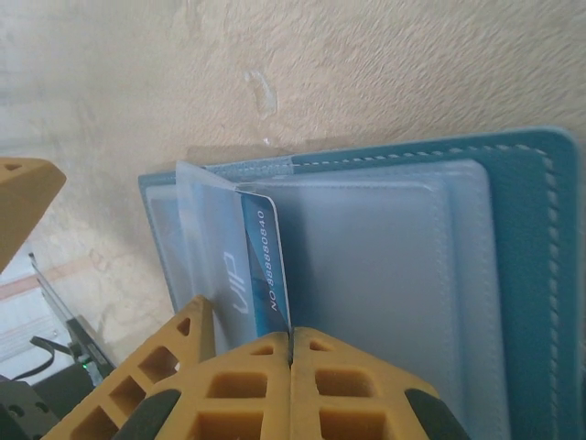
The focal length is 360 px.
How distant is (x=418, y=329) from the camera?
3.25 inches

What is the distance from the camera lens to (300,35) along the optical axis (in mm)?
84

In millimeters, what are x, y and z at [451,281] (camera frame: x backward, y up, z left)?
(-74, -13, -33)

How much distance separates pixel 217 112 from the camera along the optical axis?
116 mm

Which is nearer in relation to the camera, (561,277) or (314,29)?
(561,277)

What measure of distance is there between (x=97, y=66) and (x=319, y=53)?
13.8 cm

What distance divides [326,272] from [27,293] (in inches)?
27.64

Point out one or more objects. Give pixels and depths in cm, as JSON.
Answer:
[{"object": "opened-flat card holder", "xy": [522, 230], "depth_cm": 6.2}, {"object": "thin blue plastic VIP card", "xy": [261, 266], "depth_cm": 10.6}]

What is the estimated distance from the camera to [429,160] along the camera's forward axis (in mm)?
70

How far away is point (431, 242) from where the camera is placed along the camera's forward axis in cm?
7.4

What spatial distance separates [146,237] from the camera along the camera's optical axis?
0.630 feet

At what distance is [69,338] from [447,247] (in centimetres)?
60.9

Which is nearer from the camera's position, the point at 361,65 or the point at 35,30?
the point at 361,65

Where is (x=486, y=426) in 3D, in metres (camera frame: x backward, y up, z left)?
(-0.079, -0.046, -0.043)

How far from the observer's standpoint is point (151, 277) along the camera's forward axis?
8.14 inches

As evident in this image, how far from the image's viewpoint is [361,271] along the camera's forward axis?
0.294 ft

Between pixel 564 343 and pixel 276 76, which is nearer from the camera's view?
pixel 564 343

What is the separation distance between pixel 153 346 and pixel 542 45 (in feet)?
0.41
